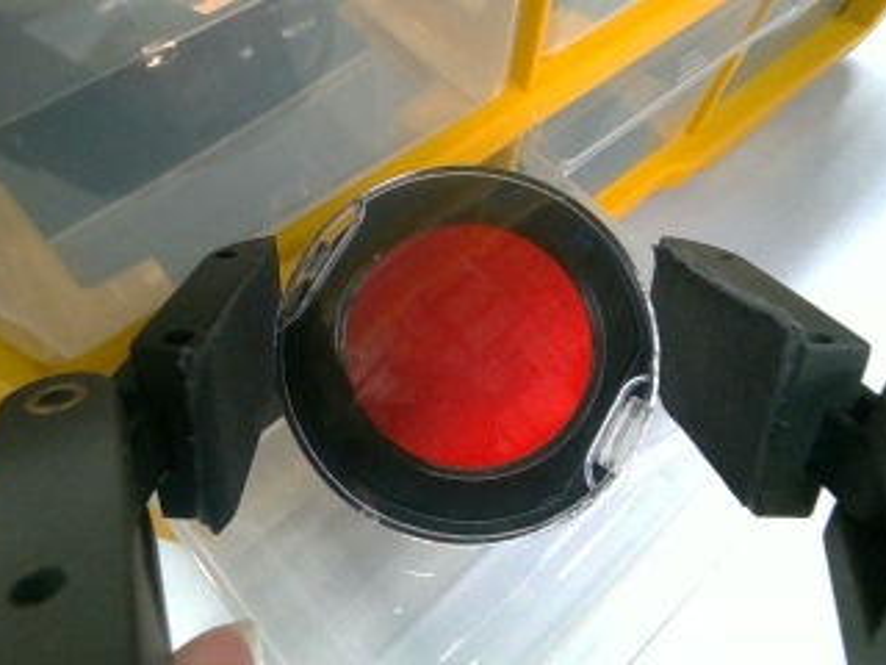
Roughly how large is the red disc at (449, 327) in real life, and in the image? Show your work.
Physical size ≈ 3.6 cm
Edge pixels: (382, 260), (556, 434)
Size in the image = √((556 - 382)² + (434 - 260)²) = 246 px
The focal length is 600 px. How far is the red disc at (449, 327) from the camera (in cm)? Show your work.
Depth = focal length × physical size / size in the image = 600 × 3.6 / 246 = 8.8 cm
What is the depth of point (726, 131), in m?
0.262
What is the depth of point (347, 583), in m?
0.206
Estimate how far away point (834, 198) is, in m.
0.280
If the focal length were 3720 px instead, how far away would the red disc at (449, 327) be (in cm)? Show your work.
Depth = focal length × physical size / size in the image = 3720 × 3.6 / 246 = 54.4 cm
